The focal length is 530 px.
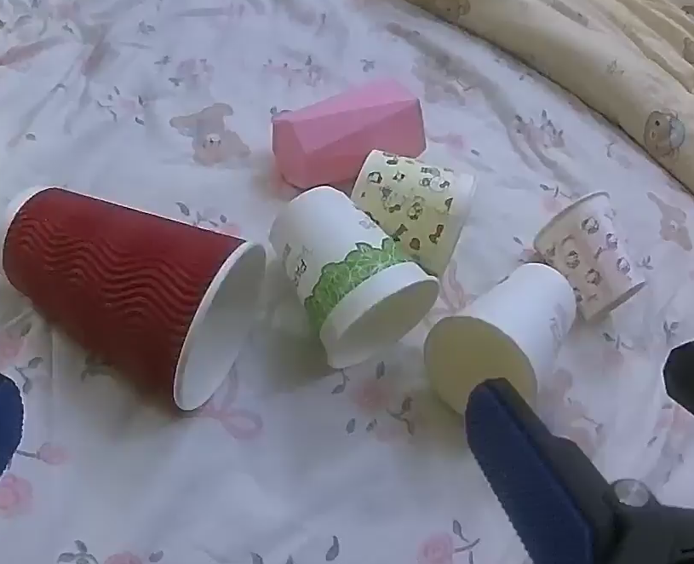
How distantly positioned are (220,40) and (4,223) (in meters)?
0.298

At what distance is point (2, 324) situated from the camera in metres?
0.235

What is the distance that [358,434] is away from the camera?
0.272 meters

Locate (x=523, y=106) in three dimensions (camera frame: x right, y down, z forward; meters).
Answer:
(0.178, -0.164, 0.473)

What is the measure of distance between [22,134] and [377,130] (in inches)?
9.69

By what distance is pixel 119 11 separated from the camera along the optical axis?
42.0cm

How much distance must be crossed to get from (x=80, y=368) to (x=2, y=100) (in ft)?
0.756

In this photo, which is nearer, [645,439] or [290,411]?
[290,411]

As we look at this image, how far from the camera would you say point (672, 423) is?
0.310 meters

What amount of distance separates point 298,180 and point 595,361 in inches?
9.61

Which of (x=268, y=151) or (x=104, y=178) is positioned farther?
(x=268, y=151)

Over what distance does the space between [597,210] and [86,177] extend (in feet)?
1.142

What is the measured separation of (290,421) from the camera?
266mm

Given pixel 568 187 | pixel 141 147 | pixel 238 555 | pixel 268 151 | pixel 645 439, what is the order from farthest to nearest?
pixel 568 187
pixel 268 151
pixel 141 147
pixel 645 439
pixel 238 555

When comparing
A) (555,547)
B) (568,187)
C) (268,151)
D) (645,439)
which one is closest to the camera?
(555,547)

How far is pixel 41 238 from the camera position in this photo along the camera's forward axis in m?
0.218

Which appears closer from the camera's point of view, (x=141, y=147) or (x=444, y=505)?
(x=444, y=505)

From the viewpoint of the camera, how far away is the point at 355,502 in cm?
24.9

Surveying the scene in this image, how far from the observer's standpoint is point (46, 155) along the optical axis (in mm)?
294

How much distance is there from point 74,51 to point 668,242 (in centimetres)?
55.7

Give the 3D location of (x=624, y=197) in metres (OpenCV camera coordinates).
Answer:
(0.264, -0.070, 0.439)

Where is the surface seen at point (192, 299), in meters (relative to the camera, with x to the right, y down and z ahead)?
(-0.061, 0.007, 0.201)

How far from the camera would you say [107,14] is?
0.414 m
